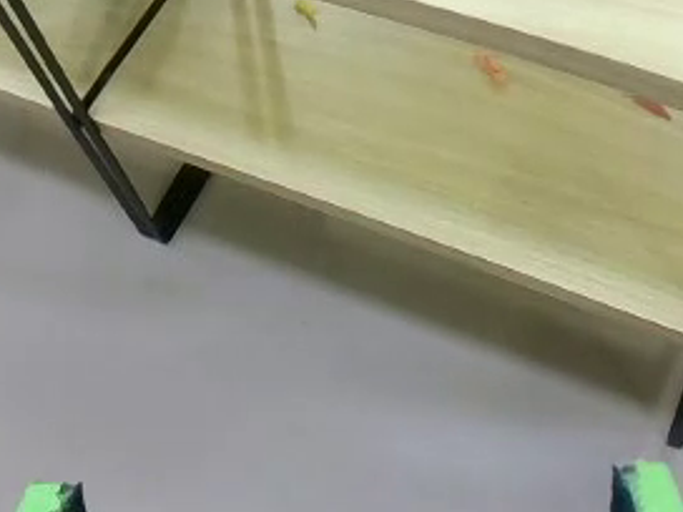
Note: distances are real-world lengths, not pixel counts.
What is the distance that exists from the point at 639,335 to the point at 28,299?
450mm

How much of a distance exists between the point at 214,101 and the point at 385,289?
191 millimetres

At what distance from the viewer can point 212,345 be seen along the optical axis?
63.2 centimetres

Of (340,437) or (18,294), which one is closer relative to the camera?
(340,437)

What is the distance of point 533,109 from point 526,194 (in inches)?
2.21

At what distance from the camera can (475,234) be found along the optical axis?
0.463m

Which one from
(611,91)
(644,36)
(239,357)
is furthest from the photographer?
(239,357)

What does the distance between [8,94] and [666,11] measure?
0.421 metres

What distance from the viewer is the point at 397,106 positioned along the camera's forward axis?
0.506 meters

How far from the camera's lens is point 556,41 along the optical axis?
295 millimetres

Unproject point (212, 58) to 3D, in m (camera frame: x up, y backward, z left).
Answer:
(0.120, -0.541, 0.079)

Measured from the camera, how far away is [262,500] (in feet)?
1.895

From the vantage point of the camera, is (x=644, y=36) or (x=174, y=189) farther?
(x=174, y=189)

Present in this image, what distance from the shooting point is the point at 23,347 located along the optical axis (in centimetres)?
65.1

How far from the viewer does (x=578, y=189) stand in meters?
0.466

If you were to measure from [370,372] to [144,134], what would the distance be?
0.220m

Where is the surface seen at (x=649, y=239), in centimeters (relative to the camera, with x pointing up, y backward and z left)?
(0.8, -44.8, -15.8)

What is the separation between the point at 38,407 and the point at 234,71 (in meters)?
0.286

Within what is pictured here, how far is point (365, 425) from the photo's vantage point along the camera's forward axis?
592 mm

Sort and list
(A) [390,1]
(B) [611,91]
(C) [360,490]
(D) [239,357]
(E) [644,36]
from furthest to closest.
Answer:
(D) [239,357] → (C) [360,490] → (B) [611,91] → (A) [390,1] → (E) [644,36]

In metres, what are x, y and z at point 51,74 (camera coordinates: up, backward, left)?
(0.106, -0.502, 0.169)

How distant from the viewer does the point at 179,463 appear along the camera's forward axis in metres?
0.596

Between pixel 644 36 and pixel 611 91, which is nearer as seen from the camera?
pixel 644 36
